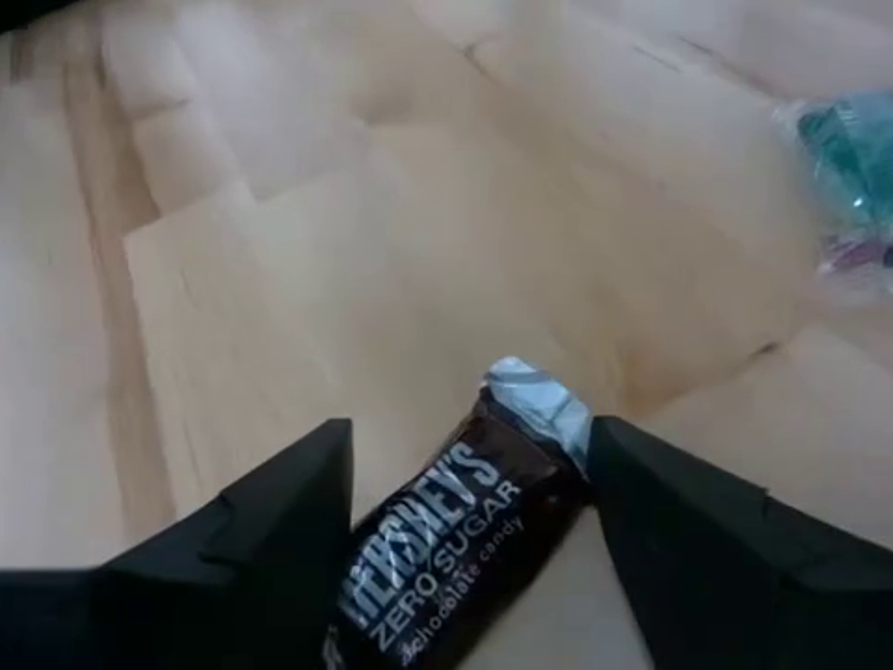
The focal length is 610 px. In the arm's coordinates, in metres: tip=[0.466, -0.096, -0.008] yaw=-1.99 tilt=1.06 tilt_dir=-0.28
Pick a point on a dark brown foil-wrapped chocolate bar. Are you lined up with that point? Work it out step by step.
Dark brown foil-wrapped chocolate bar: at (454, 542)
Spot straight below the gripper: (476, 445)
Error right in the image ≈ -0.001 m
Error up in the image ≈ -0.024 m
Image right, in the arm's axes = (cos(yaw), sin(yaw)) = (cos(-1.99), sin(-1.99)) = (-0.407, -0.913)
Image up, in the arm's axes = (-sin(yaw), cos(yaw)) = (0.913, -0.407)
Move = error right · image right + error up · image up = -0.001 · (-0.407, -0.913) + (-0.024) · (0.913, -0.407) = (-0.022, 0.011) m
Goal = tip + move = (0.466, -0.096) + (-0.022, 0.011) = (0.444, -0.085) m
Distance to move = √((-0.022)² + 0.011²) = 0.025 m
Lined up (within 0.02 m)? 0.025 ≥ 0.02, so no
